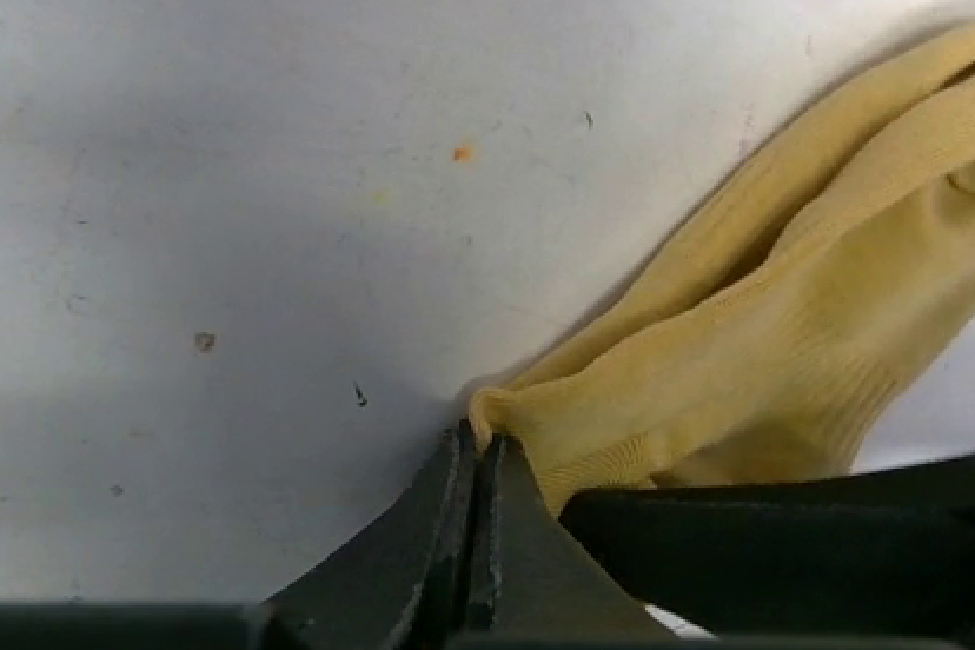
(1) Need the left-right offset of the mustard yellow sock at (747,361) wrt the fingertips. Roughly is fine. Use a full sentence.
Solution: The left/right gap between the gripper fingers and the mustard yellow sock at (747,361) measures 5 centimeters right.
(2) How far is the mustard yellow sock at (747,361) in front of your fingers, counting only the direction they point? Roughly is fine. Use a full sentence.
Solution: Ignoring sideways offset, the mustard yellow sock at (747,361) is ahead of the fingertips along the approach axis by 2 centimeters.
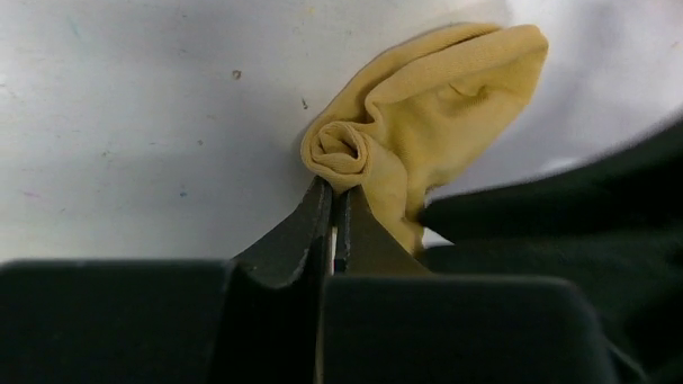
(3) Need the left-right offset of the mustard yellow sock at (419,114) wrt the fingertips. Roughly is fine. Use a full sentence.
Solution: The left/right gap between the gripper fingers and the mustard yellow sock at (419,114) measures 3 centimeters right.
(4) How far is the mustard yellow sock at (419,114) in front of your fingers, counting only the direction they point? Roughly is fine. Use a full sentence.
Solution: Ignoring sideways offset, the mustard yellow sock at (419,114) is ahead of the fingertips along the approach axis by 3 centimeters.
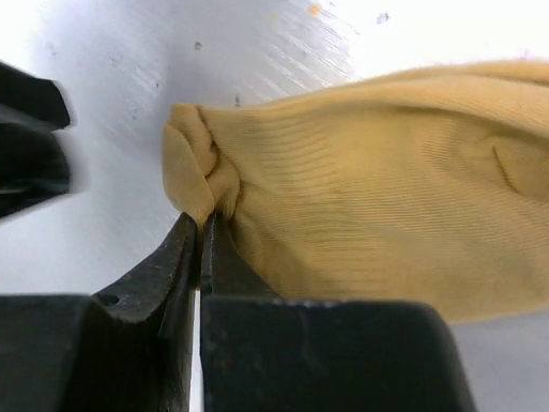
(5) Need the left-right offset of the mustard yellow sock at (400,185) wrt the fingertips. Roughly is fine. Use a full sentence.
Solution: The left/right gap between the gripper fingers and the mustard yellow sock at (400,185) measures 5 centimeters right.
